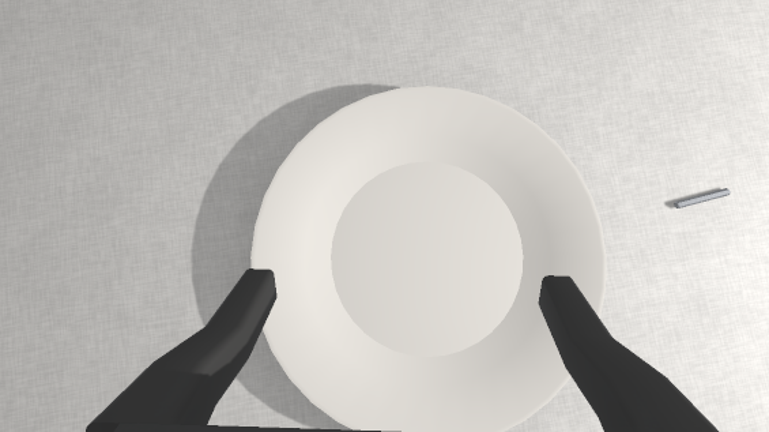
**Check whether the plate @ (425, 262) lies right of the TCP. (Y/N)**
Y

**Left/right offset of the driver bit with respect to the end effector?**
right: 22.3 cm

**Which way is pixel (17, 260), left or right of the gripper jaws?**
left

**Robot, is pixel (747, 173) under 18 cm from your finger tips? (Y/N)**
N

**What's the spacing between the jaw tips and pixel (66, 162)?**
31.9 cm

